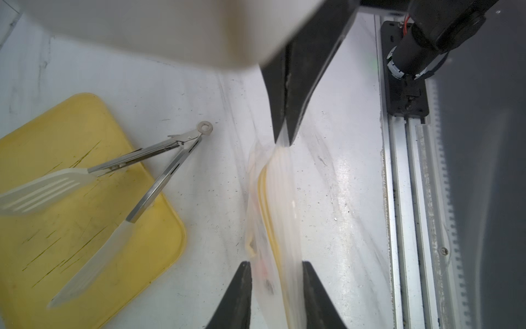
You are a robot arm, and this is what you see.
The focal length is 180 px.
For the fingertips to be even with the yellow tray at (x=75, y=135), the arm must advance 21.0 cm.
To center on the yellow tray, the arm must translate left.
